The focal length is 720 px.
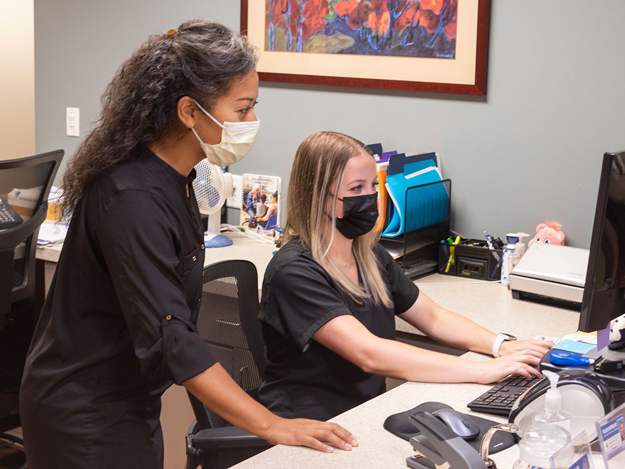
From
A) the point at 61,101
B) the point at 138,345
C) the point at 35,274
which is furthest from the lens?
the point at 61,101

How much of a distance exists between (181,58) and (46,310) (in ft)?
1.71

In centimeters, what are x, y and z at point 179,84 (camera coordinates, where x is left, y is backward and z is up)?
(23, -126, 26)

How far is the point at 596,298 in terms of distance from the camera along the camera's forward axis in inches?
53.6

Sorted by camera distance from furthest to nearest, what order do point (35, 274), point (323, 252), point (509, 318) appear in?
point (35, 274)
point (509, 318)
point (323, 252)

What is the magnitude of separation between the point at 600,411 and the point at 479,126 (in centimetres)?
140

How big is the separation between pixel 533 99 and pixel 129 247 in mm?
1614

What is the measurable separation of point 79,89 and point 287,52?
118 centimetres

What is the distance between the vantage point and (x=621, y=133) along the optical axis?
2.22 meters

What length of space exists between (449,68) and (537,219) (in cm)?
59

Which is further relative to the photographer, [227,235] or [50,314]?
[227,235]

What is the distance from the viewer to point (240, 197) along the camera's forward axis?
300cm

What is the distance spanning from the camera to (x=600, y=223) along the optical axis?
52.3 inches

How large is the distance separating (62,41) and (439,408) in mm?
2814

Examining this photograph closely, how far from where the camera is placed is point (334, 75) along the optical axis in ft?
8.93

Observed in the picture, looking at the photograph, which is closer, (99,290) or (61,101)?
(99,290)

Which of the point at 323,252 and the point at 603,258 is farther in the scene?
the point at 323,252

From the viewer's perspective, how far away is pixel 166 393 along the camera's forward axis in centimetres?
218

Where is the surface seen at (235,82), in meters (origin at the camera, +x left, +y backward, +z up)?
(0.14, -1.30, 0.27)

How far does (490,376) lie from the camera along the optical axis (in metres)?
1.53

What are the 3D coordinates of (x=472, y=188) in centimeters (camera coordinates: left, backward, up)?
(-56, -252, 16)

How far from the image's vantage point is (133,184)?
1217 millimetres

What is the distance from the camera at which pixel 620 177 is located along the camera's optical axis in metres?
1.33
